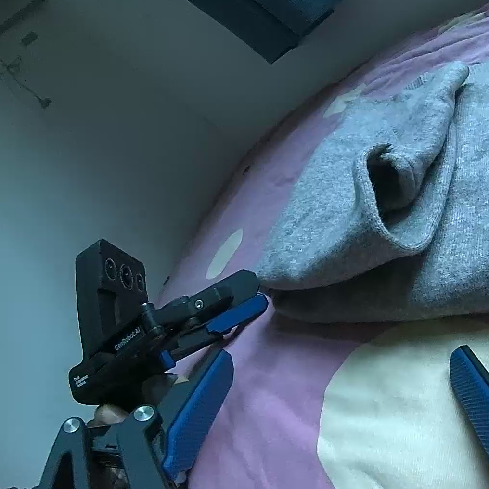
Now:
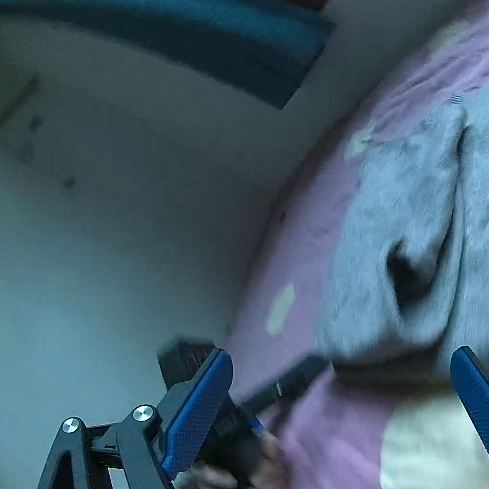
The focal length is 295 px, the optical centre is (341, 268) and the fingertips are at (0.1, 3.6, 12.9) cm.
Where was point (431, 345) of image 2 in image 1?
[413, 254]
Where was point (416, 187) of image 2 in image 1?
[405, 120]
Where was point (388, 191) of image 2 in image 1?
[371, 127]
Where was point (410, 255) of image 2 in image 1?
[397, 158]
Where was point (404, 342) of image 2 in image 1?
[381, 242]
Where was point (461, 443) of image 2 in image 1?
[436, 403]
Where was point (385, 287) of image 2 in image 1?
[362, 183]
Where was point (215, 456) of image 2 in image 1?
[115, 393]
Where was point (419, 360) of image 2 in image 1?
[391, 289]
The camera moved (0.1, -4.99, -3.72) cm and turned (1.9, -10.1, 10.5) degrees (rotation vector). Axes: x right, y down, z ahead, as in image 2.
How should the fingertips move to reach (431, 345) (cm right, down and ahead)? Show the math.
Same point in image 1: (413, 254)
Lens distortion: small
Without the rotation = (413, 254) rotated by (-1.9, 10.1, -10.5) degrees = (468, 245)
Parallax in y = 245 − 345 = -100 px
Pixels from centre = 245 − 268 = -23 px
Depth = (focal length × move down − pixels from centre × move ahead) ÷ parallax = (295 × (-4.99) − (-23) × (-3.72)) ÷ (-100) = (-1472.05 − 85.56) ÷ (-100) = -1557.61 ÷ (-100) = 15.6 cm
Right of the camera ≈ 5.0 cm
Down from the camera ≈ 4.3 cm
From the fingertips = (right, down, depth) − fingertips = (5.0, 4.3, 15.6) − (0.1, 3.6, 12.9) = (4.9, 0.7, 2.7) cm
Would closing now pinch that exact spot? no
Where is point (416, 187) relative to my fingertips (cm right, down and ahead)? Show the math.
Same point in image 1: (405, 120)
Lens distortion: too large to triangulate
Depth ≈ 22.0 cm
Right of the camera ≈ 5.9 cm
Down from the camera ≈ -6.3 cm
From the fingertips = (right, down, depth) − fingertips = (5.9, -6.3, 22.0) − (0.1, 3.6, 12.9) = (5.8, -9.9, 9.1) cm
Would closing now pinch that exact spot? no
